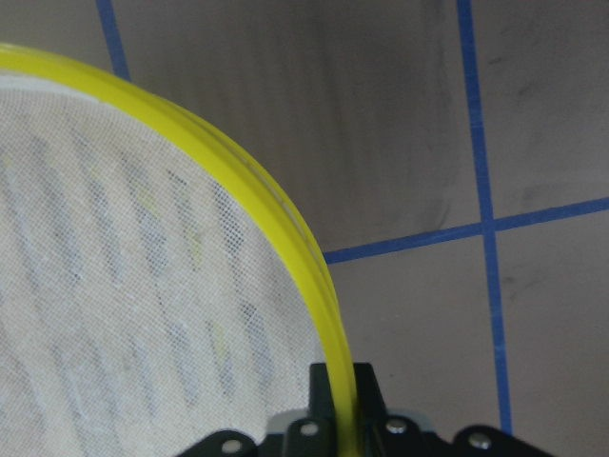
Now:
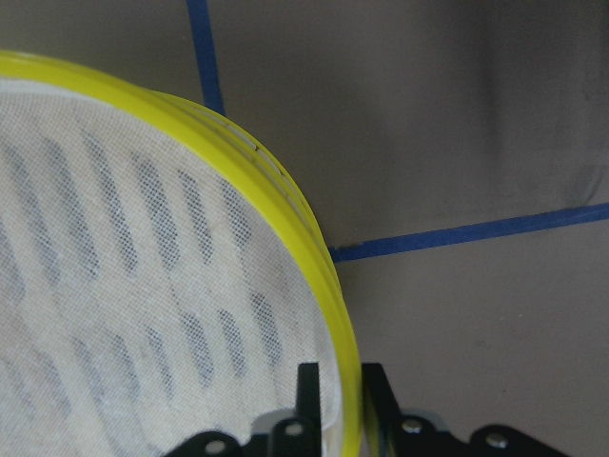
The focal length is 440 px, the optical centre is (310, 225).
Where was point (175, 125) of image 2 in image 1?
moved
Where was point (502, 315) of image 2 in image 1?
[382, 316]
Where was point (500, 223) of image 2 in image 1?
[372, 245]
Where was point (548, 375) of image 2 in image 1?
[425, 362]
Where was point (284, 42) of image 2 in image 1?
hidden
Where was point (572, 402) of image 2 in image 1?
[448, 383]
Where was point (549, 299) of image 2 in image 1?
[418, 302]
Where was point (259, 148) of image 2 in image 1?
hidden
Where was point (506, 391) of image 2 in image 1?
[392, 376]
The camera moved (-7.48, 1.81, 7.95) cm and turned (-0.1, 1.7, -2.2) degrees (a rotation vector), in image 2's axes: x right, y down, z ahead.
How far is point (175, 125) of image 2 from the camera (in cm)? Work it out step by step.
Same point in image 1: it moved, so can't triangulate
Depth by eye: about 12.1 cm
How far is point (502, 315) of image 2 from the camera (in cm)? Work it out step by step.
Same point in image 1: (382, 316)
Lens distortion: small
Corrected for the turn = (382, 316) rotated by (0.1, -1.7, 2.2) degrees = (365, 317)
Shift in x = 365 - 502 = -137 px
Pixels from centre = 365 - 310 = 55 px
Depth = (focal length * move right - pixels from centre * move ahead) / shift = (440 * (-7.48) - 55 * 7.95) / (-137) = (-3291.2 - 437.25) / (-137) = -3728.45 / (-137) = 27.2 cm
